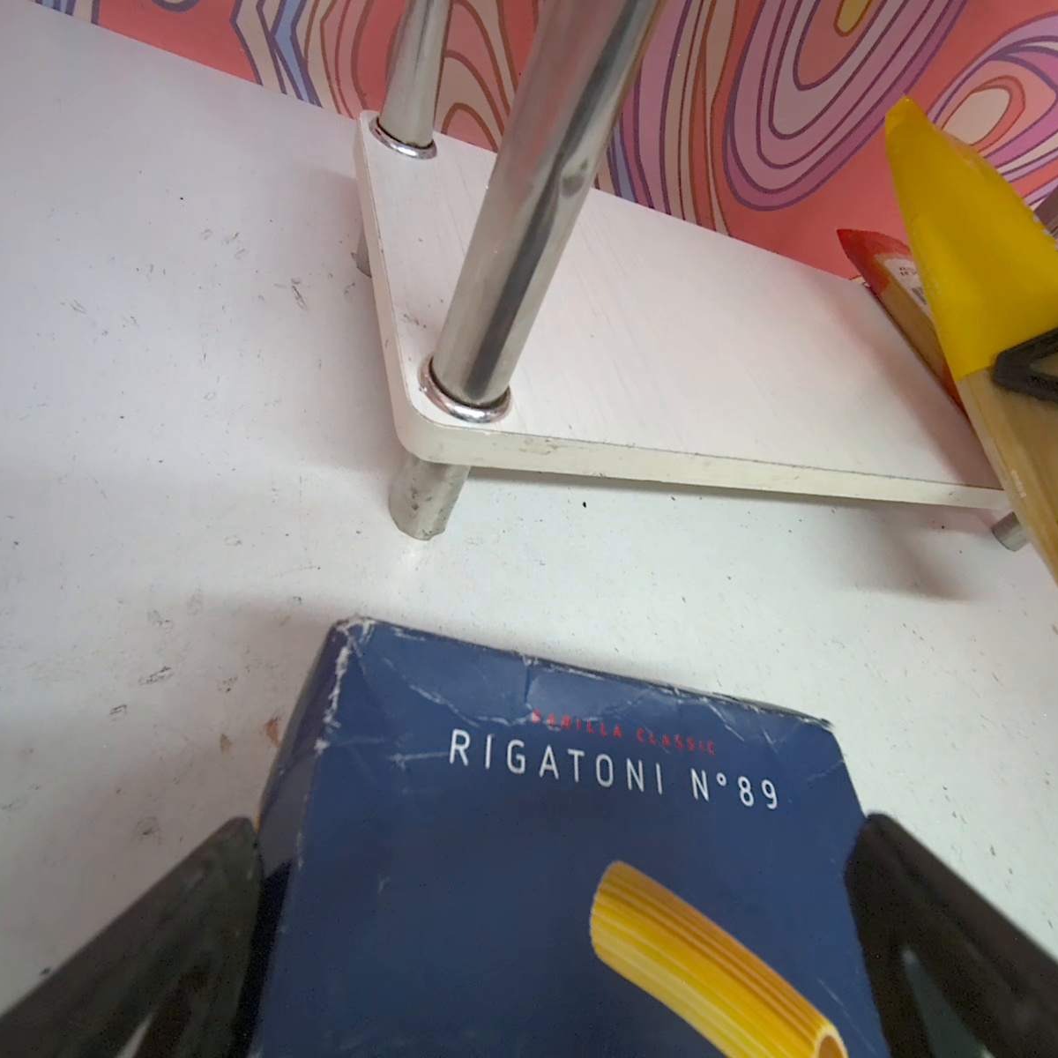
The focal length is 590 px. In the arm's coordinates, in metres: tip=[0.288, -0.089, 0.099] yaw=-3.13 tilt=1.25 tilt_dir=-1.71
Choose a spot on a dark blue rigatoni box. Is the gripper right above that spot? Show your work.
Dark blue rigatoni box: pixel (555, 850)
Where the gripper would land: (496, 896)
Gap right in the picture ~ 0.013 m
Gap up in the picture ~ 0.009 m
Picture right, in the arm's axes = (cos(yaw), sin(yaw)) = (cos(-3.13), sin(-3.13)) = (-1.000, -0.012)
Picture up, in the arm's axes = (-sin(yaw), cos(yaw)) = (0.012, -1.000)
Move = gap right * picture right + gap up * picture up = 0.013 * (-1.000, -0.012) + 0.009 * (0.012, -1.000) = (-0.013, -0.009) m
Target = tip + move = (0.288, -0.089) + (-0.013, -0.009) = (0.275, -0.098) m
Length of the move = sqrt((-0.013)**2 + (-0.009)**2) = 0.016 m
Lined up (within 0.02 m)? 0.016 < 0.02, so yes
